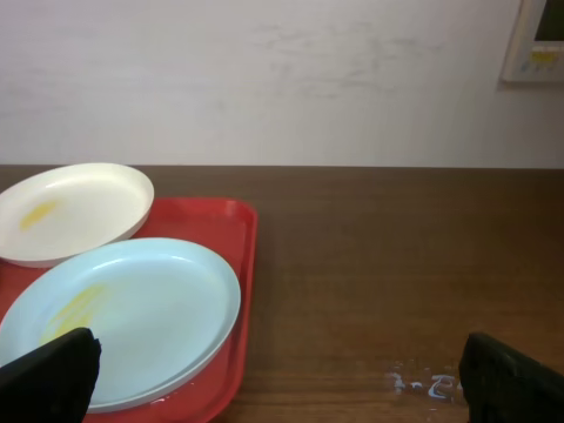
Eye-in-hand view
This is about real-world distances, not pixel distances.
(1) What distance separates pixel column 194, row 317 from pixel column 474, row 317? A rough figure will do.
Solution: 249 mm
(2) What distance separates pixel column 485, row 380 from pixel column 25, row 172? A rough figure will do.
Solution: 688 mm
(3) What distance separates pixel column 158, row 135 from pixel column 154, row 178? A rough figure will do.
Solution: 72 mm
(4) Give the depth of pixel column 158, row 135 relative to the camera. A rough figure will do.
Solution: 599 mm
(5) what depth is pixel column 162, row 253 at
A rough figure will do.
Solution: 386 mm
(6) the depth at pixel column 474, row 317? A rough figure will do.
Solution: 344 mm
(7) From where this photo was taken, how far away is pixel column 154, row 178? A rough figure will do.
Solution: 579 mm
(8) Which object has the greater depth, pixel column 194, row 317 or pixel column 25, row 172?
Solution: pixel column 25, row 172
